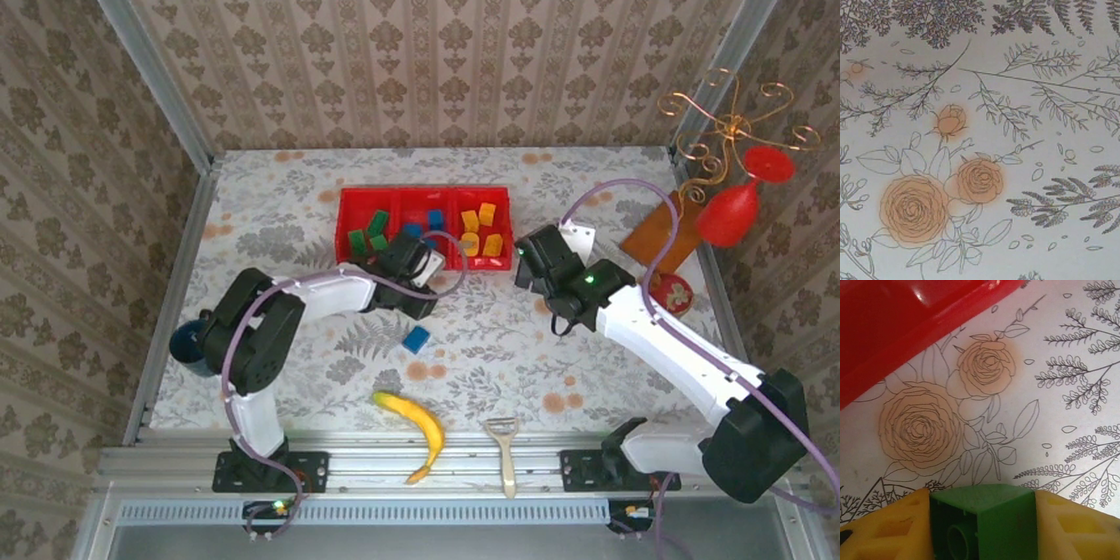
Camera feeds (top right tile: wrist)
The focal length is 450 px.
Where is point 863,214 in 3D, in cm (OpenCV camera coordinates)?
(-6.7, 4.2, 25.5)

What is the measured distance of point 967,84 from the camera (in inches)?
10.93

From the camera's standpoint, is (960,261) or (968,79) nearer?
(960,261)

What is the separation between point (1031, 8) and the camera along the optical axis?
0.961ft

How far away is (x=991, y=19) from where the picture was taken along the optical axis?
0.945ft

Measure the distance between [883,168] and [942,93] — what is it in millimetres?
58

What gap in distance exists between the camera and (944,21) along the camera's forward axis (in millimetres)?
284

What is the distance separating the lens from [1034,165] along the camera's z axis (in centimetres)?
27.3

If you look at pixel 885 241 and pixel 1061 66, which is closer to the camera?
pixel 885 241

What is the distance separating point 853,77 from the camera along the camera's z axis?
26.9cm

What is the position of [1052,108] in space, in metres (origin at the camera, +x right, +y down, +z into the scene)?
(0.044, -0.020, 0.281)

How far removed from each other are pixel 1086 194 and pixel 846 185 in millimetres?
140

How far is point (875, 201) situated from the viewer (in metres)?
0.257

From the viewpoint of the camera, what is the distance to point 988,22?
287mm

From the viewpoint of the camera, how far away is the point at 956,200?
26.3cm

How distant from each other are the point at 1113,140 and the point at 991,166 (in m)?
0.076

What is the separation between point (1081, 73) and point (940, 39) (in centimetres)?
9.2

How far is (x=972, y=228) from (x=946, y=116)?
67mm

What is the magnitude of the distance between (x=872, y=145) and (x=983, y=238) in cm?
8.3

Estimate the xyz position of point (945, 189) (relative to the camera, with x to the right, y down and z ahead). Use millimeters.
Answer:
(-20, 28, 264)

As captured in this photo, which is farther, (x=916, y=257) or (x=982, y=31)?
(x=982, y=31)
